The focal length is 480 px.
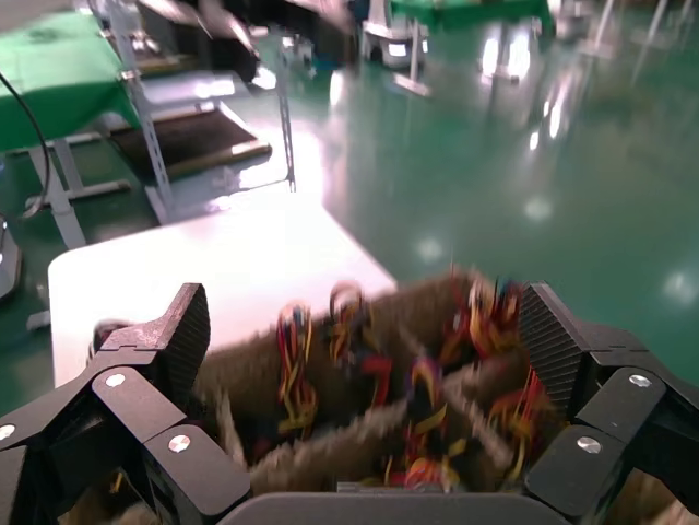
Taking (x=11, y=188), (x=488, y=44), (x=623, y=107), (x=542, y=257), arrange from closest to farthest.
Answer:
(x=542, y=257) → (x=11, y=188) → (x=623, y=107) → (x=488, y=44)

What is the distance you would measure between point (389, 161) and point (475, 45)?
2.734 meters

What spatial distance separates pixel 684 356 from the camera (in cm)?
161.5

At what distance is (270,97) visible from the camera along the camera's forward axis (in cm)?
378.2

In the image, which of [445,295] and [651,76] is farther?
[651,76]

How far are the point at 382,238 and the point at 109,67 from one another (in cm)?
127.5

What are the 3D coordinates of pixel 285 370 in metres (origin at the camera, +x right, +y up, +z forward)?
(-0.051, -0.086, 0.378)

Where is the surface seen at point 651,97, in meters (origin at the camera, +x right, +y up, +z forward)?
(2.283, 1.245, 3.677)

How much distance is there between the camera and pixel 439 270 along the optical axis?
78.85 inches

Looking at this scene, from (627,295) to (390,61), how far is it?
10.463 ft

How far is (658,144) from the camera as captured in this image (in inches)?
116.90

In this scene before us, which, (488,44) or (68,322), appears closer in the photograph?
(68,322)

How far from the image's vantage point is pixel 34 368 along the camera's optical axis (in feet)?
5.170

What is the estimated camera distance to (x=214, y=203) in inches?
68.55

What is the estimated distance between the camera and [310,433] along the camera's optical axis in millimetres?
399

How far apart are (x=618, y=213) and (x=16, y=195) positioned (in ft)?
10.308

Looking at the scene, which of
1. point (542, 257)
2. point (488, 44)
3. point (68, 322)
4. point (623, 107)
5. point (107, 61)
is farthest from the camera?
point (488, 44)

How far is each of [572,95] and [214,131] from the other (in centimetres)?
290.2

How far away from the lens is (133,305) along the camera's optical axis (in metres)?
0.841

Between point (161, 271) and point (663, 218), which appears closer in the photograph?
point (161, 271)

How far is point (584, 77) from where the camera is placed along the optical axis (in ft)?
13.293

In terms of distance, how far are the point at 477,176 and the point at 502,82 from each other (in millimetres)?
1666

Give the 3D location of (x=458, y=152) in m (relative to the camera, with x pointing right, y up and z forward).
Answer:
(0.645, 0.655, 2.878)
